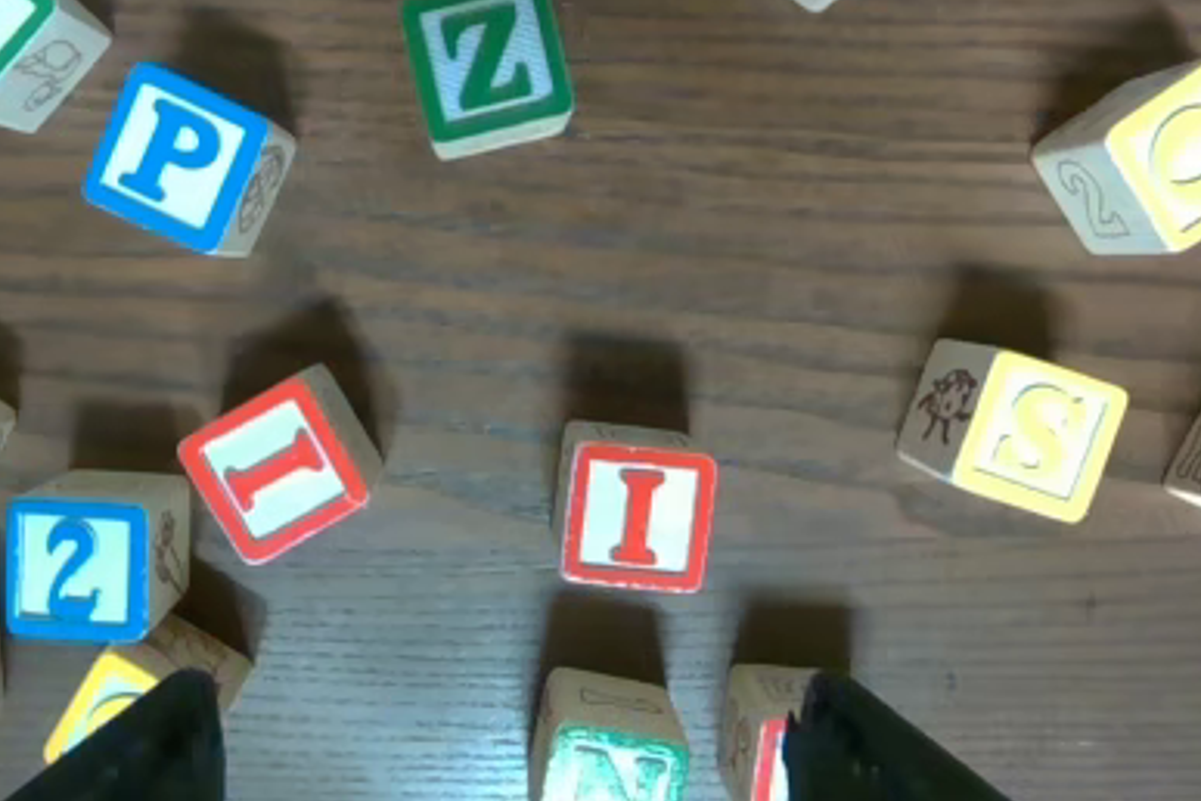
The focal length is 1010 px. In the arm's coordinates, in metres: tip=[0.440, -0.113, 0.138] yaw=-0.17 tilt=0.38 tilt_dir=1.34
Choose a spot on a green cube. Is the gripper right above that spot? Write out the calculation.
Green cube: at (494, 82)
Spot straight below the gripper: (476, 472)
Gap right in the picture ≈ 0.003 m
Gap up in the picture ≈ 0.084 m
Picture right, in the arm's axes = (cos(yaw), sin(yaw)) = (cos(-0.17), sin(-0.17)) = (0.986, -0.169)
Picture up, in the arm's axes = (-sin(yaw), cos(yaw)) = (0.169, 0.986)
Move = gap right × picture right + gap up × picture up = 0.003 × (0.986, -0.169) + 0.084 × (0.169, 0.986) = (0.017, 0.082) m
New position = tip + move = (0.440, -0.113) + (0.017, 0.082) = (0.457, -0.031) m
Length of the move = √(0.017² + 0.082²) = 0.084 m
Lined up (within 0.02 m)? 0.084 ≥ 0.02, so no
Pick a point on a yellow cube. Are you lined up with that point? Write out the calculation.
Yellow cube: at (1019, 417)
Spot straight below the gripper: (476, 472)
Gap right in the picture ≈ 0.113 m
Gap up in the picture ≈ 0.018 m
Picture right, in the arm's axes = (cos(yaw), sin(yaw)) = (cos(-0.17), sin(-0.17)) = (0.986, -0.169)
Picture up, in the arm's axes = (-sin(yaw), cos(yaw)) = (0.169, 0.986)
Move = gap right × picture right + gap up × picture up = 0.113 × (0.986, -0.169) + 0.018 × (0.169, 0.986) = (0.114, -0.001) m
New position = tip + move = (0.440, -0.113) + (0.114, -0.001) = (0.554, -0.114) m
Length of the move = √(0.114² + (-0.001)²) = 0.114 m
Lined up (within 0.02 m)? 0.114 ≥ 0.02, so no
